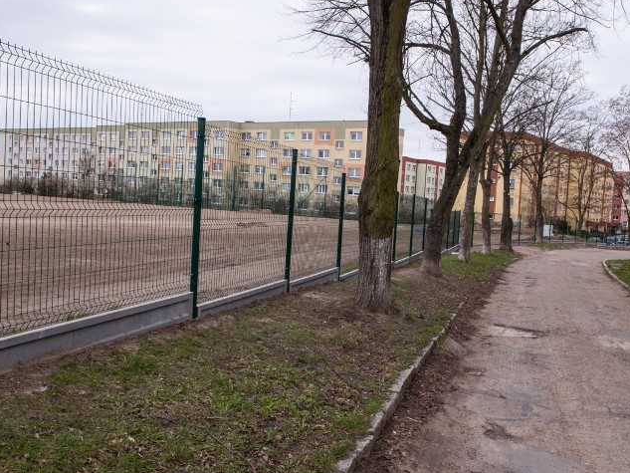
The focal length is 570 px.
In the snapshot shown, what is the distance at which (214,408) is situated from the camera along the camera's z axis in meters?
4.43

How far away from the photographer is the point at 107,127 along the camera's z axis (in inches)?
211

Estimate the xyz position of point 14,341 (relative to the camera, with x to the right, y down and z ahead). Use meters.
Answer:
(-2.24, 0.78, 4.43)

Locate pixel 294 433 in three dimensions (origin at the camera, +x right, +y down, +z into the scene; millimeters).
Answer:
(-155, 1496, 4325)

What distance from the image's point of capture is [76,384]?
4.33 meters

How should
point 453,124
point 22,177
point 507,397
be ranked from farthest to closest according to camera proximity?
1. point 453,124
2. point 507,397
3. point 22,177

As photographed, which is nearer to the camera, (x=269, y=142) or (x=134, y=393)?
(x=134, y=393)

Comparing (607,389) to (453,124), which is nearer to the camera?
(607,389)

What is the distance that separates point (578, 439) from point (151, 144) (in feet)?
16.3

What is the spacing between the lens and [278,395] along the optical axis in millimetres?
4972

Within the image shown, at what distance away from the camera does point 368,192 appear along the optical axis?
27.9 feet

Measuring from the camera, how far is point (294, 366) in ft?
19.0

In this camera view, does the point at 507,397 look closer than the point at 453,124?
Yes

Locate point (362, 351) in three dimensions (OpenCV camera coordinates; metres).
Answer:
(0.59, 1.41, 6.95)

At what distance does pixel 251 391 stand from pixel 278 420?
0.52 metres

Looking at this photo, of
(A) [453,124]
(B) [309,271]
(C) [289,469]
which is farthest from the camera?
(A) [453,124]

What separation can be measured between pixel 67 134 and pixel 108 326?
1743mm

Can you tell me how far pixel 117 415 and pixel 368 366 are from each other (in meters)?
3.09

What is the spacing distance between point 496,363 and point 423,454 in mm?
3297

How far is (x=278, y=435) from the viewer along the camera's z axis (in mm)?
4244

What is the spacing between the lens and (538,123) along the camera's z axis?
103ft

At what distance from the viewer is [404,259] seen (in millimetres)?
16768

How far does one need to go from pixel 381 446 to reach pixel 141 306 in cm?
273
